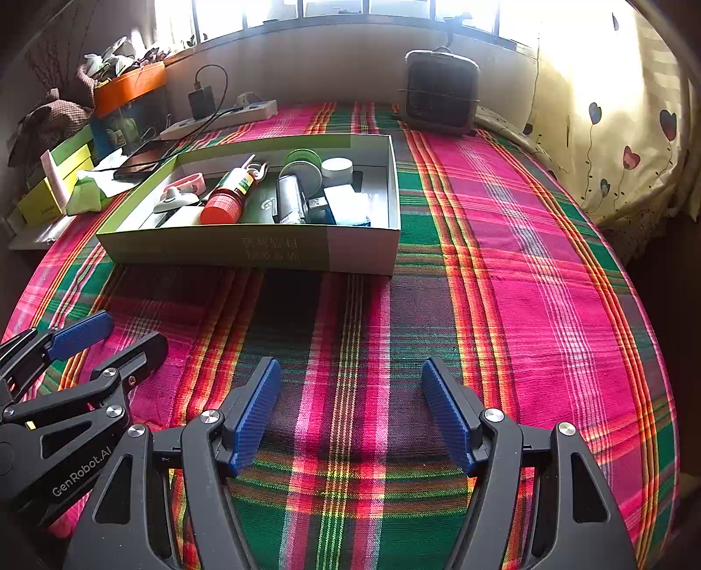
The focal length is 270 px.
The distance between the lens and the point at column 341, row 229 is 0.135 m.
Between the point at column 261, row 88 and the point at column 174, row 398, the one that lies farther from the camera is the point at column 261, row 88.
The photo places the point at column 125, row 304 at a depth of 0.149 m.
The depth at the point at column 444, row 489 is 0.088 m.
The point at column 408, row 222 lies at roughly 0.195 m from the camera.
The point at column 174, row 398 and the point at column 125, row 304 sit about 0.095 m from each other.
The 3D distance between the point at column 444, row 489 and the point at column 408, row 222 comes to 0.174 m.
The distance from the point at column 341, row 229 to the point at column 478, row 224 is 0.126 m.
